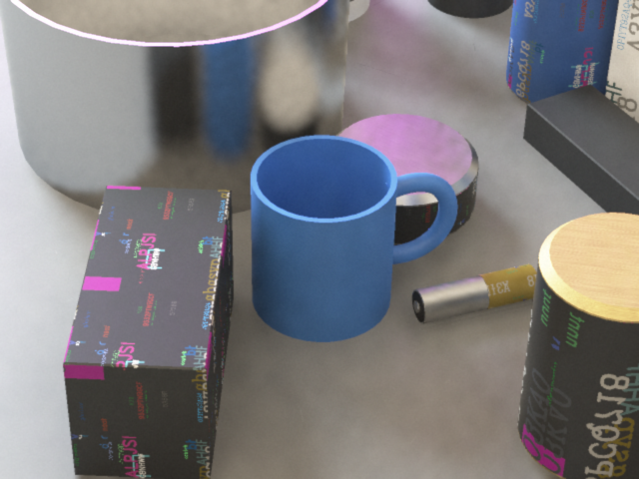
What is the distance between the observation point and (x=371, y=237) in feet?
2.636

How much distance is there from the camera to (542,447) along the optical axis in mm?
757

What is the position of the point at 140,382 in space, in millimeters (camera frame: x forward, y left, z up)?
(721, 79, -63)

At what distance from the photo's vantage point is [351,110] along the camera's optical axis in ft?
3.281

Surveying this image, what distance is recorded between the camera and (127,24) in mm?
1044

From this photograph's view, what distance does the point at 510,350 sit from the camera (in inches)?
32.77

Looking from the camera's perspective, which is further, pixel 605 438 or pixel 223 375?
pixel 223 375

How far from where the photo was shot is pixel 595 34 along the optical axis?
965 millimetres

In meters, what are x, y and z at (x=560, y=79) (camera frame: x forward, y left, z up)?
(0.982, -0.144, 0.096)

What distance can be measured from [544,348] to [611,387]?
34mm

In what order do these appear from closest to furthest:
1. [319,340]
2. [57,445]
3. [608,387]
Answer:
[608,387] → [57,445] → [319,340]

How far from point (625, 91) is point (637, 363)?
1.016 ft

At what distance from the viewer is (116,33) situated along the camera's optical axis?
104.4 cm

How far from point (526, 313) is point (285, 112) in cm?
17.1

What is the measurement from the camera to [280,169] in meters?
0.843

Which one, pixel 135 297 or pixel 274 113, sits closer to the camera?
pixel 135 297

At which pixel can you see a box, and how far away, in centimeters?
[152, 334], 73.1 centimeters

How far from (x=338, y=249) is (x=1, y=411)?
18.1cm
